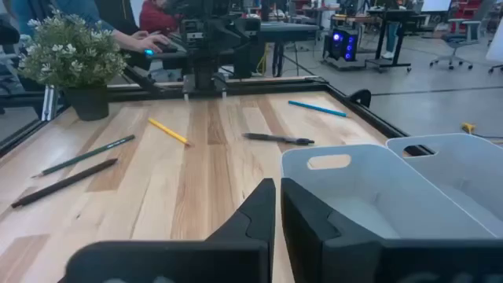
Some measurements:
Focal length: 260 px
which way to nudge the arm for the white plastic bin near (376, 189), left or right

Right

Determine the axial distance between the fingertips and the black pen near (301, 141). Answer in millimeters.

362 mm

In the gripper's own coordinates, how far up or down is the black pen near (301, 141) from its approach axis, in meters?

Down 0.115 m

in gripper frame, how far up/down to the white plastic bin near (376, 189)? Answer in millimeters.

Down 118 mm

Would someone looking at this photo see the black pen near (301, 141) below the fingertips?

No

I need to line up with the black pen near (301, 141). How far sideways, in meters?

Right 0.083 m

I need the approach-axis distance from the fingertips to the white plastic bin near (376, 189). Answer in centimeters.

19.2 cm

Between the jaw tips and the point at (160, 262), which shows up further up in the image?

The jaw tips

